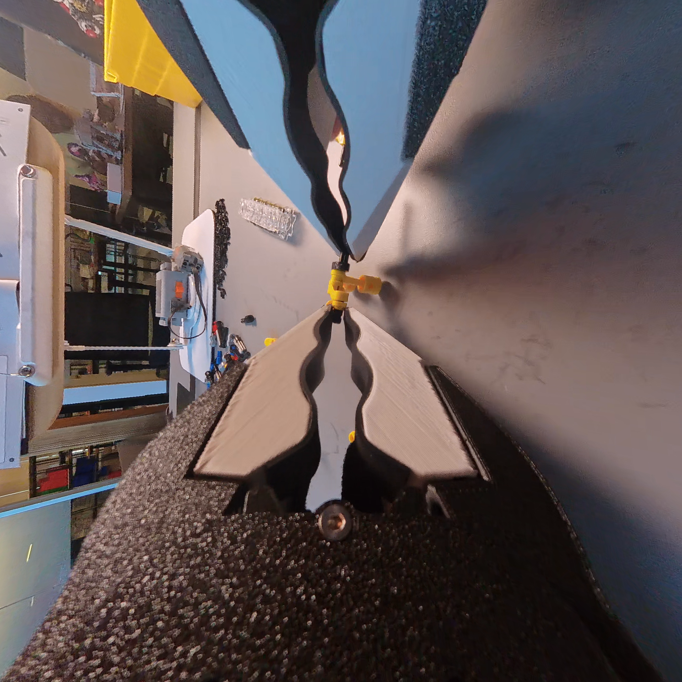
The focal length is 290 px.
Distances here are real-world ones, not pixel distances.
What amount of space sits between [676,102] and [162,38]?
0.14m

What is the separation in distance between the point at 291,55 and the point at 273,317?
18.5 cm

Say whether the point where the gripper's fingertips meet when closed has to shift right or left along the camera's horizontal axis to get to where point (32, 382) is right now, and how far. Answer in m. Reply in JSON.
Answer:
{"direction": "left", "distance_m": 0.296}

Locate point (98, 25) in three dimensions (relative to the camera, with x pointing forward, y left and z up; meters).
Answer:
(0.403, 0.342, 0.445)

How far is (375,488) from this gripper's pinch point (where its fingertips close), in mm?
97

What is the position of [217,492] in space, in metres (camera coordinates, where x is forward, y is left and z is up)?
(0.060, 0.026, -0.032)

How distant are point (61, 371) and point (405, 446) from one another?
0.38 metres

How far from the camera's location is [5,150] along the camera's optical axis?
0.904ft

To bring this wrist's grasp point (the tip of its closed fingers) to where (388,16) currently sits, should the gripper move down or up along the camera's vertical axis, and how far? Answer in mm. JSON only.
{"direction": "up", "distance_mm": 60}

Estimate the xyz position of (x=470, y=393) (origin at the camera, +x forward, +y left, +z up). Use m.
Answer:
(0.121, -0.055, -0.022)

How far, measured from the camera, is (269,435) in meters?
0.07

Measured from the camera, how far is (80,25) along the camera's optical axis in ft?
1.30

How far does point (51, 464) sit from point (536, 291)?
5969mm

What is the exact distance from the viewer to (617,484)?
3.43 inches

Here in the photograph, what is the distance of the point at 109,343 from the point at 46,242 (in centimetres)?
203.0

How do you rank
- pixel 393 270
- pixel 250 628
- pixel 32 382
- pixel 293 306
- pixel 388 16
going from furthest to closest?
1. pixel 32 382
2. pixel 293 306
3. pixel 393 270
4. pixel 388 16
5. pixel 250 628

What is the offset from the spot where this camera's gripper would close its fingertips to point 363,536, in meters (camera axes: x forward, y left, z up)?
(-0.102, -0.004, -0.049)

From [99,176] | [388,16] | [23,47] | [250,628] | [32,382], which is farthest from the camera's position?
[99,176]

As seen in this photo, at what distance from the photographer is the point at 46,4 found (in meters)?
0.37

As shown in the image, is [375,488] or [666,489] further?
[375,488]

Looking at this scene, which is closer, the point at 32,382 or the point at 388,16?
the point at 388,16

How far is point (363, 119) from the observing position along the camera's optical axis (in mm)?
85

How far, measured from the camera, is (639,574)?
0.08 metres

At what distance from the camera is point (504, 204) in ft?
0.36

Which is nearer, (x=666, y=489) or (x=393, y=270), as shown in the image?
(x=666, y=489)

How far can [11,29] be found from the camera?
114.7 cm

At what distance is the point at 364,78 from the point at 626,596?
167mm
